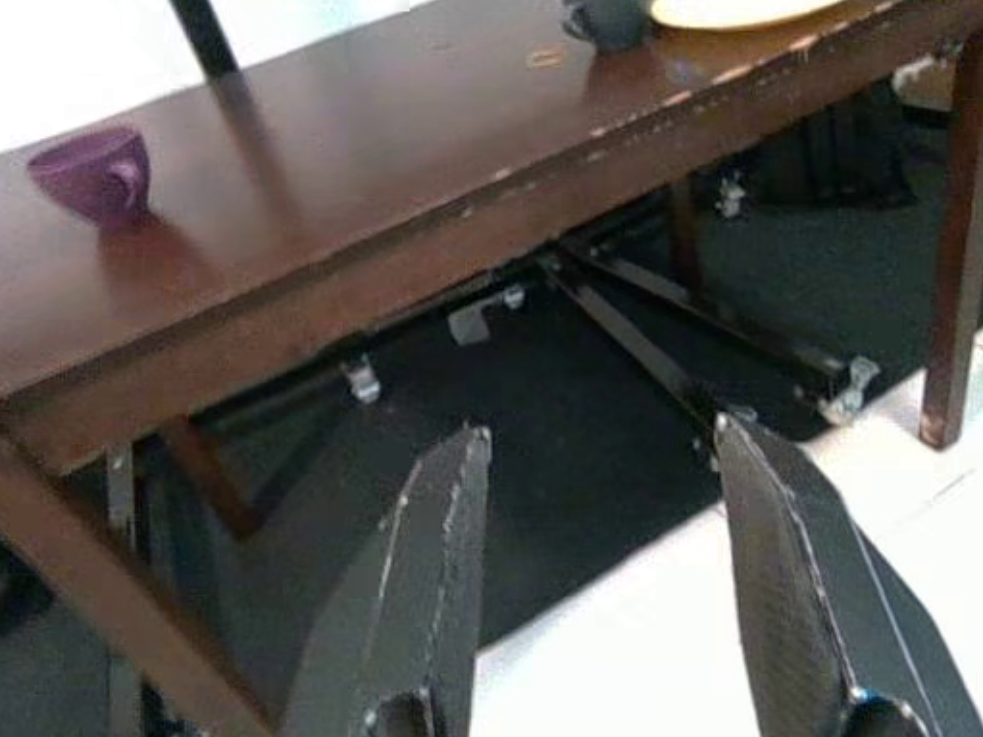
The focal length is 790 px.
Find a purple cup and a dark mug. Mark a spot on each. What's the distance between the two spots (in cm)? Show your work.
Purple cup: at (97, 172), depth: about 59.7 cm
Dark mug: at (604, 2), depth: about 67.3 cm
Offset across the image: about 42.7 cm
Depth offset = 67.3 - 59.7 = 7.6 cm
Distance = sqrt(offset across the image^2 + depth offset^2) = sqrt(42.7^2 + 7.6^2) = 43.4 cm
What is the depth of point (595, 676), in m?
0.900
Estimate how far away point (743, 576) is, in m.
0.098
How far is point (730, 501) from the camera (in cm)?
10.4
